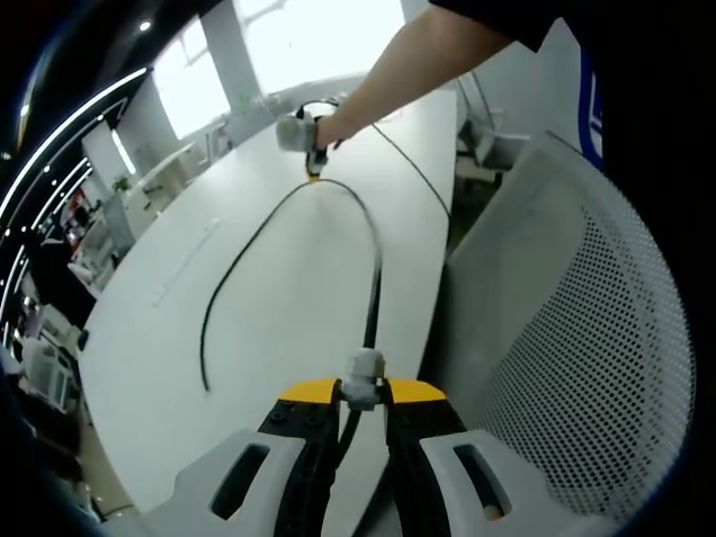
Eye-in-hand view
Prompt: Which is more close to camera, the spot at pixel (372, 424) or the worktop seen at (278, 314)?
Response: I'd say the spot at pixel (372, 424).

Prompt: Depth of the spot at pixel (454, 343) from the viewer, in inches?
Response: The spot at pixel (454, 343) sits about 9.9 in away.

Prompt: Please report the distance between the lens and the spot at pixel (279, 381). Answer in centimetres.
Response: I'd say 27.2 cm.

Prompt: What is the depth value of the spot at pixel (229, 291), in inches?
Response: It's about 15.5 in away.

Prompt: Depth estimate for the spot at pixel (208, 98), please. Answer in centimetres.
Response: About 212.9 cm from the camera.

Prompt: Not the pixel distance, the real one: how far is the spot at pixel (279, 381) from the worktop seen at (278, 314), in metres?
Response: ~0.104 m

